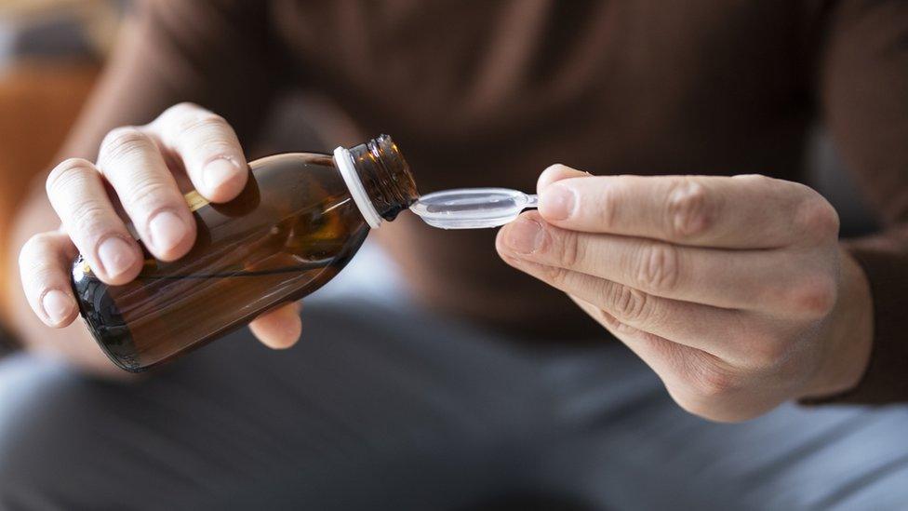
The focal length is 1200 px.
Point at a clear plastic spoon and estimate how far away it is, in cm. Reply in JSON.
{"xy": [473, 208], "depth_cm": 44.2}
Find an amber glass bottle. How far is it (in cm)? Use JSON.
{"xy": [248, 252], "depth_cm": 42.0}
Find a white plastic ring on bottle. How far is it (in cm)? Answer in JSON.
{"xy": [356, 186], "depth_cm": 41.9}
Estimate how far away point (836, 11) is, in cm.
59.6
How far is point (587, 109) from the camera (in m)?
0.627
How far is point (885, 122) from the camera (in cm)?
56.0
